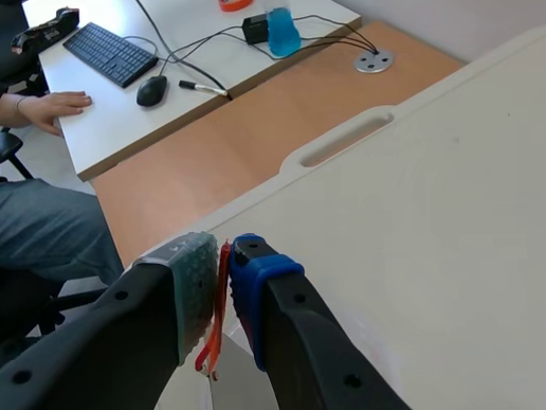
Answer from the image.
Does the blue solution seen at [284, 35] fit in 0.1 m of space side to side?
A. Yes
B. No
A.
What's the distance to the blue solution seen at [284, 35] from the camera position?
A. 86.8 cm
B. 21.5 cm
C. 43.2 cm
A.
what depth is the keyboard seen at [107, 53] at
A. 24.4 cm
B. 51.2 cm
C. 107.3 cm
C.
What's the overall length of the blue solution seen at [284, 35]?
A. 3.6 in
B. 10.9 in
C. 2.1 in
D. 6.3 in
A.
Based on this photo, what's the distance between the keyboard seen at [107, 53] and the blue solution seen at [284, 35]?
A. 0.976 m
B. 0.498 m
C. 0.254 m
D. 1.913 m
B.
